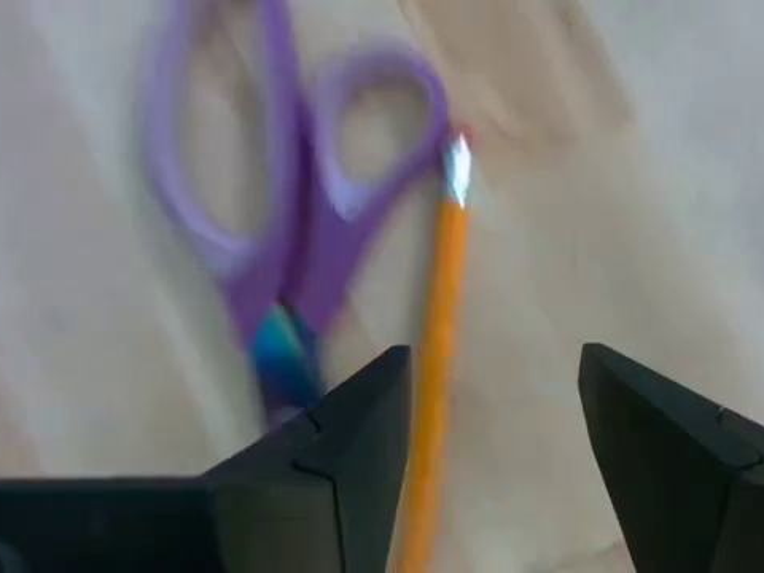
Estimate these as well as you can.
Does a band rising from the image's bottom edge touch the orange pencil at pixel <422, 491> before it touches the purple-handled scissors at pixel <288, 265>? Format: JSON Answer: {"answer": "yes"}
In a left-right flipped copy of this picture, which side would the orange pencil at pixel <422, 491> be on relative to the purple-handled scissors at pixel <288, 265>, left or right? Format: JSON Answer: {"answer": "left"}
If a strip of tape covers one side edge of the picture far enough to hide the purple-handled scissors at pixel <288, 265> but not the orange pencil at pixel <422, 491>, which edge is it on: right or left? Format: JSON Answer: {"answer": "left"}
